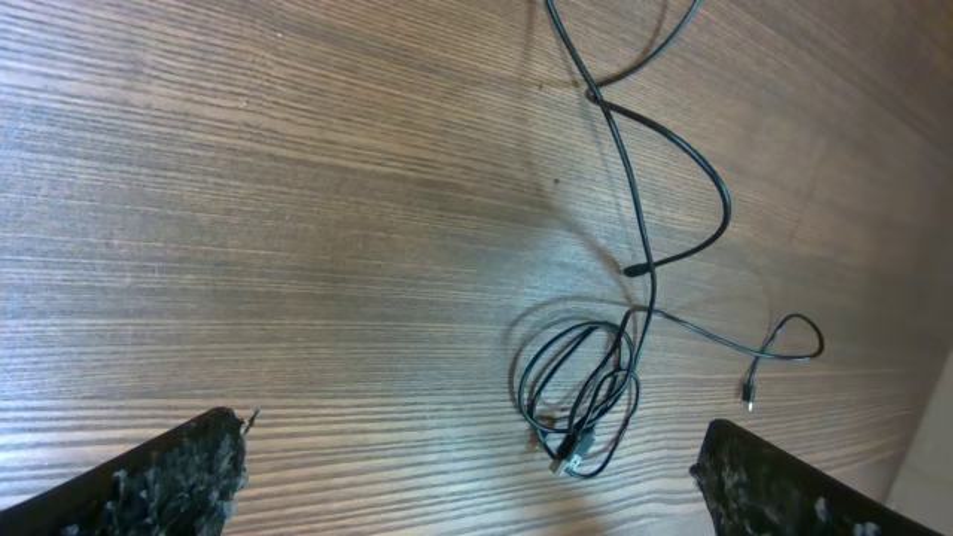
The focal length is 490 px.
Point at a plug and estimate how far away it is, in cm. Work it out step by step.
Pixel: (577, 444)
Edges: (557, 474), (586, 430)
Size in pixels = √((586 - 557)² + (474 - 430)²) = 53 px
True size ≈ 3.9 cm
Depth = focal length · true size / size in pixels = 490 · 3.9 / 53 = 36.1 cm
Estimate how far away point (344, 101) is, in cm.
22.5
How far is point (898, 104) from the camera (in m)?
0.444
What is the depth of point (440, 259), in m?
0.269
